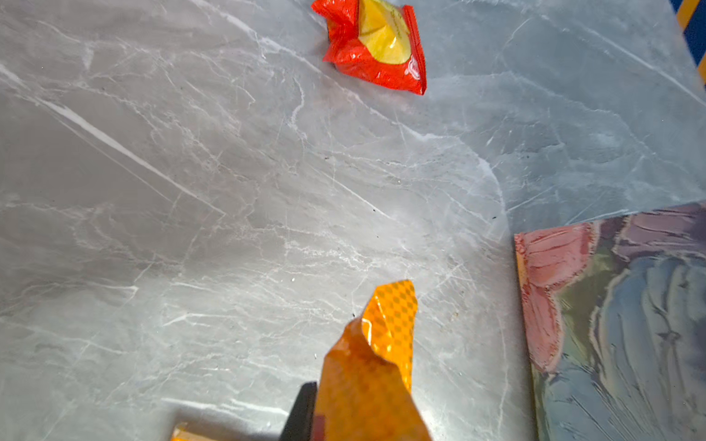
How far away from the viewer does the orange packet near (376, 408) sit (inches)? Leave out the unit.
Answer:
2.7
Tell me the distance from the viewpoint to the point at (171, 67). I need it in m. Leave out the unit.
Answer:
0.227
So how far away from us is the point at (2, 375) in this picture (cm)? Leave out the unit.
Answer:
17.0
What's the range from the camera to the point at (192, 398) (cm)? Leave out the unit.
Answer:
19.3
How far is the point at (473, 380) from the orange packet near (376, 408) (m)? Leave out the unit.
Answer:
0.219
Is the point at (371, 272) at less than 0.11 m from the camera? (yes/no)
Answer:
No
